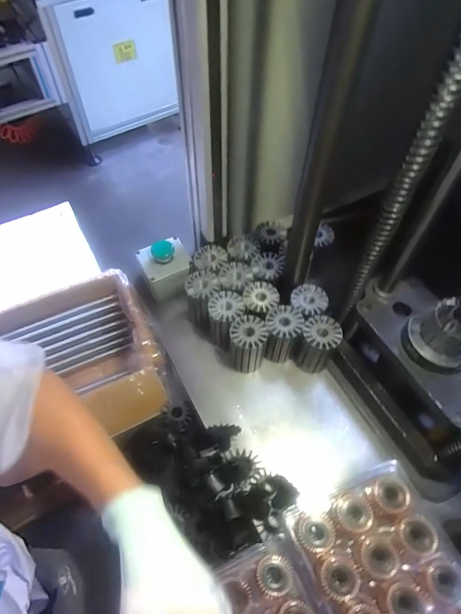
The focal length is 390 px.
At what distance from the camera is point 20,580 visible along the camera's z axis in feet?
1.221

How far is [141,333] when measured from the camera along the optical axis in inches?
24.00

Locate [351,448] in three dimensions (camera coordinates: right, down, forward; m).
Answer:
(0.162, 0.195, 0.525)

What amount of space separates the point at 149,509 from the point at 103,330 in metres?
0.452

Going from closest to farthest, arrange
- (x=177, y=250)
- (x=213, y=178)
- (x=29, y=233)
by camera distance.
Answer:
(x=213, y=178) < (x=177, y=250) < (x=29, y=233)

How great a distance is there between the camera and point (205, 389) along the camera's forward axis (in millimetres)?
574

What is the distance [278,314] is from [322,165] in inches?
8.18

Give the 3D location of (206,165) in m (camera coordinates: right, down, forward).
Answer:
(-0.036, -0.196, 0.555)

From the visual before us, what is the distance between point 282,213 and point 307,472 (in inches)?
18.79

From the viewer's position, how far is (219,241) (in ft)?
2.067

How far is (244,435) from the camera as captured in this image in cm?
53.2

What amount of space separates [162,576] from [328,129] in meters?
0.420

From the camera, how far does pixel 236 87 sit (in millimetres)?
487

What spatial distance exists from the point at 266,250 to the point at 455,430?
0.355 metres

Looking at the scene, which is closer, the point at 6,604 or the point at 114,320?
the point at 6,604

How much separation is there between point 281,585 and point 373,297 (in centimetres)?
36.3

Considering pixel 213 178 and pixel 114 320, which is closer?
pixel 213 178

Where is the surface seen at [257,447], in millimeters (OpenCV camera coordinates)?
(35, 196, 522)

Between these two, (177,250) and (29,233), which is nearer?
(177,250)

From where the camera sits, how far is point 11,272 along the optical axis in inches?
39.16

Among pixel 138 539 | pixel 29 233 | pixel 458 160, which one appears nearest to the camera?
pixel 138 539

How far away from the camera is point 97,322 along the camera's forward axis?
0.691 meters

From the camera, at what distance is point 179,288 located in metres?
0.664
